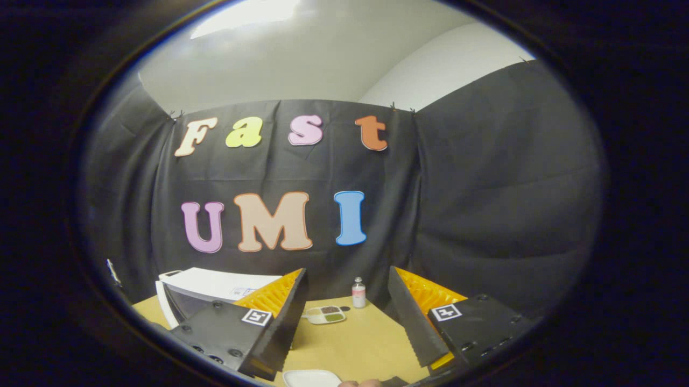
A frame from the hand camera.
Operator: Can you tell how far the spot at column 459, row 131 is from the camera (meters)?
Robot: 0.716 meters from the camera.
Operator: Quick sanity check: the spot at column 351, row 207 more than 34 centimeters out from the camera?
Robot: yes
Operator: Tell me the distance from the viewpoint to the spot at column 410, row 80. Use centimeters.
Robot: 129.1 centimeters.
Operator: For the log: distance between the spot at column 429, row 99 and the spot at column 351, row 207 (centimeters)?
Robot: Roughly 118.1 centimeters in a straight line.
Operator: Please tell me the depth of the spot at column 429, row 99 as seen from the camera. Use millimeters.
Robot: Somewhere near 1067 millimeters.
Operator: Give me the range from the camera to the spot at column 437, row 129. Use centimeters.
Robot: Looks like 86.9 centimeters.
